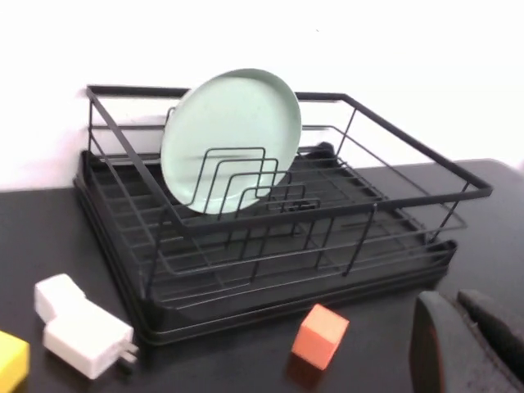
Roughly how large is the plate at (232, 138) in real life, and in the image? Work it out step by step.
True span ~ 18.4 cm
Opposite edges: (230, 71), (230, 211)
Span in pixels = 211 - 71 = 140 px
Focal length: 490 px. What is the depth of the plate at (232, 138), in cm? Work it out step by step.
Depth = focal length * true span / span in pixels = 490 * 18.4 / 140 = 64.4 cm
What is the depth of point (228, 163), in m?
0.648
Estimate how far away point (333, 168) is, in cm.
86.2
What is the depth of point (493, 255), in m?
0.761
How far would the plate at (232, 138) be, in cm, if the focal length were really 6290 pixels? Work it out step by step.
Depth = focal length * true span / span in pixels = 6290 * 18.4 / 140 = 826.7 cm
